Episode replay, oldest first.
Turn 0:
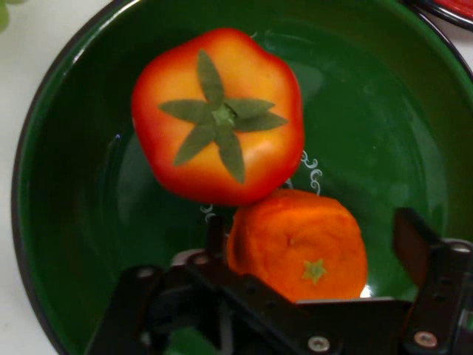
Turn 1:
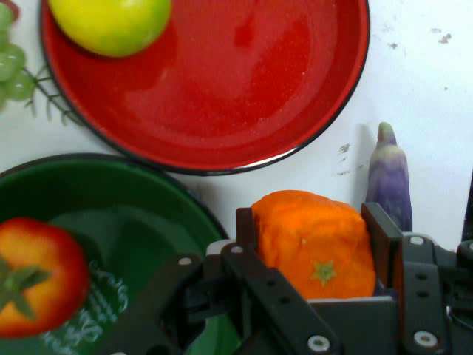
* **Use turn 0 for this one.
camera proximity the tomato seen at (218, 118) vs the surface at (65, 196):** the tomato seen at (218, 118)
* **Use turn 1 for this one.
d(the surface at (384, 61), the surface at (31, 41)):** 28 centimetres
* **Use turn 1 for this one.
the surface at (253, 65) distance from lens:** 36 centimetres
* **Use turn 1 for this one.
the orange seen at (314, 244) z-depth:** 17 centimetres
